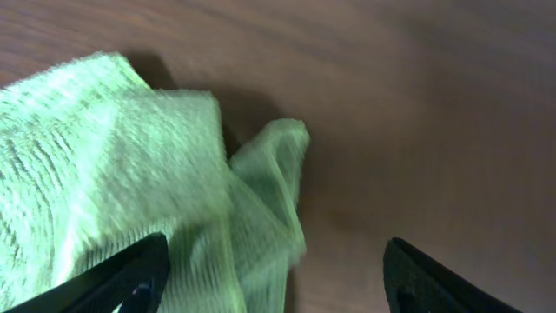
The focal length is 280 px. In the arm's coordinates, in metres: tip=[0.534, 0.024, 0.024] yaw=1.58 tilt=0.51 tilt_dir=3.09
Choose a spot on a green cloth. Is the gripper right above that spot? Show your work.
Green cloth: at (118, 174)
Where the gripper would land: (274, 253)
Offset right in the image ≈ -0.054 m
Offset up in the image ≈ 0.028 m
Image right, in the arm's axes = (cos(yaw), sin(yaw)) = (cos(1.58), sin(1.58)) = (-0.009, 1.000)
Image up, in the arm's axes = (-sin(yaw), cos(yaw)) = (-1.000, -0.009)
Move = offset right × image right + offset up × image up = -0.054 × (-0.009, 1.000) + 0.028 × (-1.000, -0.009) = (-0.028, -0.054) m
Goal = tip + move = (0.534, 0.024) + (-0.028, -0.054) = (0.506, -0.030) m
Length of the move = √((-0.028)² + (-0.054)²) = 0.061 m
Lined up (within 0.02 m)? 0.061 ≥ 0.02, so no
